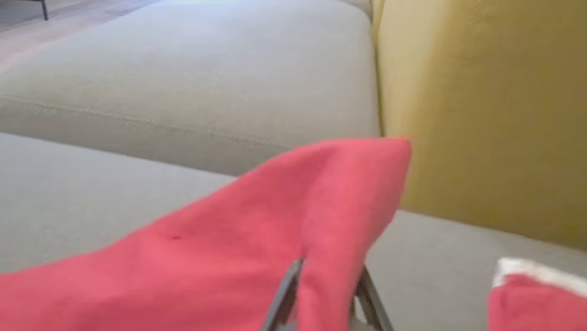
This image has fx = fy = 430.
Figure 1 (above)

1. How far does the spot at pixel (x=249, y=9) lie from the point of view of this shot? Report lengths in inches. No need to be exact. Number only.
42
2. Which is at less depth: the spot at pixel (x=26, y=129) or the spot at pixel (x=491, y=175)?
spot at pixel (x=491, y=175)
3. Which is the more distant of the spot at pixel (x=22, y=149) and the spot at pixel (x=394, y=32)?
spot at pixel (x=394, y=32)
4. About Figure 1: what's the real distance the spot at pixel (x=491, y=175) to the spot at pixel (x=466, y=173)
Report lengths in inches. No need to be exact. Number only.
1
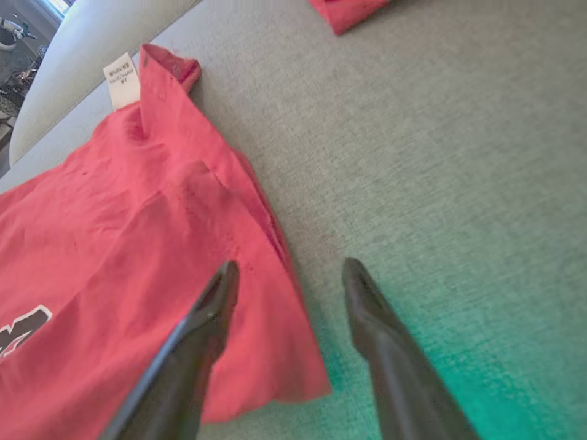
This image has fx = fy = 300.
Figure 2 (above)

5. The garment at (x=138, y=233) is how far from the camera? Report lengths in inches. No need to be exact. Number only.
5
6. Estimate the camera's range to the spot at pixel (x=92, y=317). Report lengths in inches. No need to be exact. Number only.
5
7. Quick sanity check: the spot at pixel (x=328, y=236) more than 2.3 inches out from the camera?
Yes
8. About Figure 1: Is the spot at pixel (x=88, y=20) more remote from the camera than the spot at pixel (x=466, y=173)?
Yes
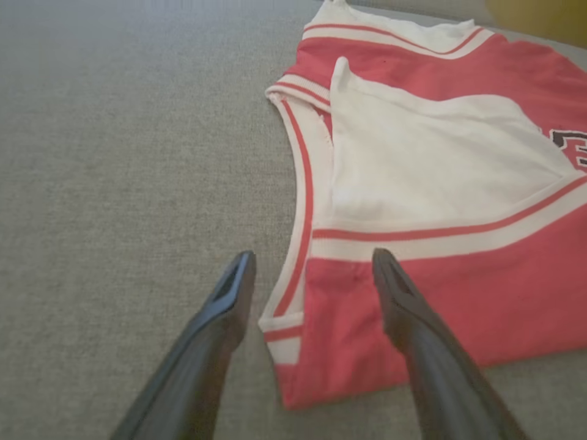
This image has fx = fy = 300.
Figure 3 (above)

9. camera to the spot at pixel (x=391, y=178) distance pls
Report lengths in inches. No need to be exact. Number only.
6
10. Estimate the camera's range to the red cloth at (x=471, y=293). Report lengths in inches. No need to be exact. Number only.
5
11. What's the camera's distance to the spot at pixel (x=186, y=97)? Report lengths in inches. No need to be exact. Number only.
7
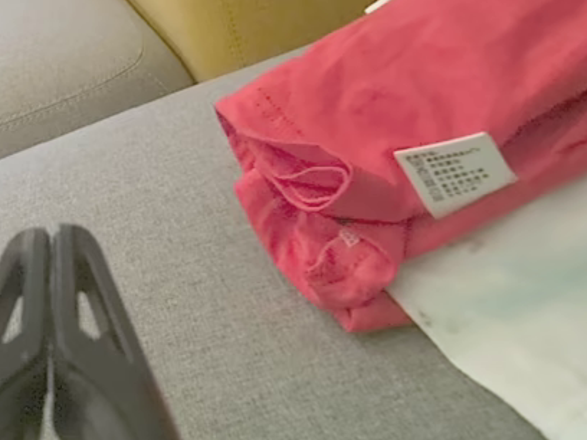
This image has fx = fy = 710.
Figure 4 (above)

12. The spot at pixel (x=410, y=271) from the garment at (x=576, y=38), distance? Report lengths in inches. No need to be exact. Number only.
3
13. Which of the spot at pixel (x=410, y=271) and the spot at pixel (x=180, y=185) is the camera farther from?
spot at pixel (x=180, y=185)
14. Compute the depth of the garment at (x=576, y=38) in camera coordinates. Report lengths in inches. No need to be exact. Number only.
10
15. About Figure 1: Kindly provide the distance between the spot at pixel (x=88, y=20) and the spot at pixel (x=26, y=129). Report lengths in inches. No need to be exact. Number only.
76
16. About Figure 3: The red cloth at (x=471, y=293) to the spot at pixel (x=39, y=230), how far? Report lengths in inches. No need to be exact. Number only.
7
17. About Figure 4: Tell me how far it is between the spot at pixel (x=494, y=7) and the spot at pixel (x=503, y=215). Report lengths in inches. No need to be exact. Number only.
3
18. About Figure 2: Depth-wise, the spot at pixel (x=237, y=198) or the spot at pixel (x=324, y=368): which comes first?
spot at pixel (x=324, y=368)
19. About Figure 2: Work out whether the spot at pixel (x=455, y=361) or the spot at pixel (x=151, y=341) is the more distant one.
spot at pixel (x=151, y=341)
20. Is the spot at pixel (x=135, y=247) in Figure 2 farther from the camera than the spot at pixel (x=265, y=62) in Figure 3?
No
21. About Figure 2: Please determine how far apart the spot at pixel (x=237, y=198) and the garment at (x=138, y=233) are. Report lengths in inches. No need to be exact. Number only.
2
